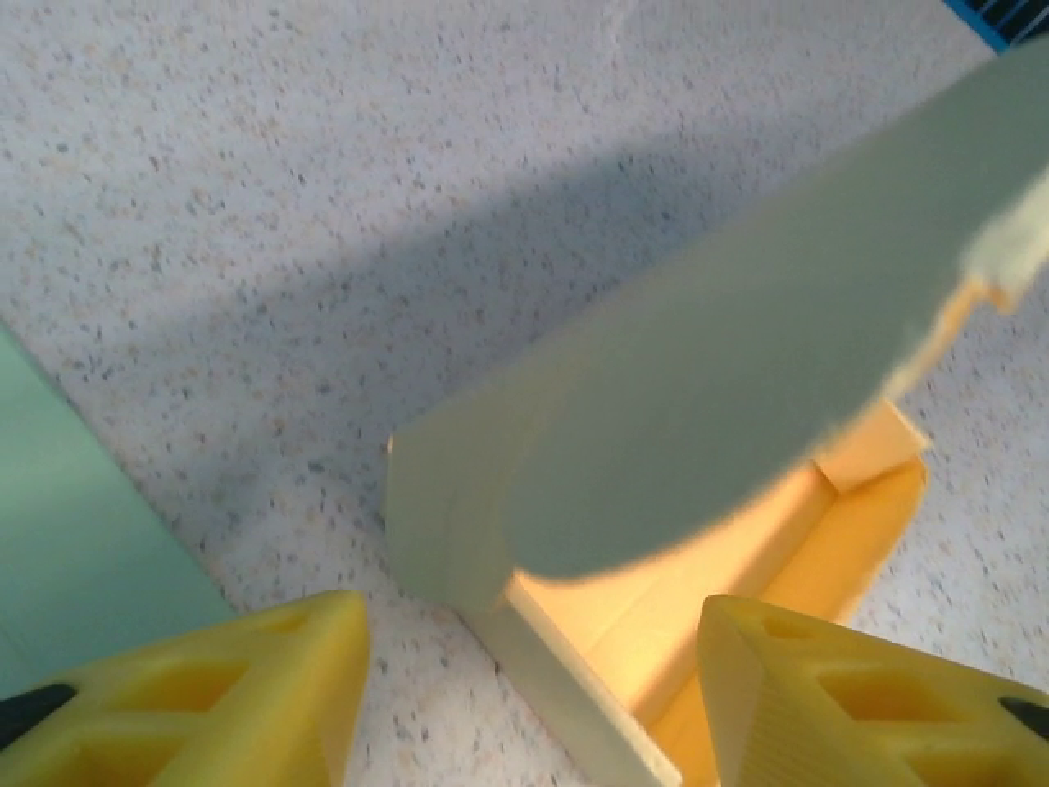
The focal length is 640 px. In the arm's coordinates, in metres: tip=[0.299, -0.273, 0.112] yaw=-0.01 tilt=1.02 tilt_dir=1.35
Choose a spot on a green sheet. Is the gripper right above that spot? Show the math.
Green sheet: at (100, 582)
Where the gripper would land: (421, 682)
Error right in the picture ≈ -0.085 m
Error up in the picture ≈ 0.020 m
Picture right, in the arm's axes = (cos(yaw), sin(yaw)) = (cos(-0.01), sin(-0.01)) = (1.000, -0.010)
Picture up, in the arm's axes = (-sin(yaw), cos(yaw)) = (0.010, 1.000)
Move = error right × picture right + error up × picture up = -0.085 × (1.000, -0.010) + 0.020 × (0.010, 1.000) = (-0.085, 0.021) m
New position = tip + move = (0.299, -0.273) + (-0.085, 0.021) = (0.214, -0.252) m
Length of the move = √((-0.085)² + 0.021²) = 0.088 m
Lined up (within 0.02 m)? 0.088 ≥ 0.02, so no
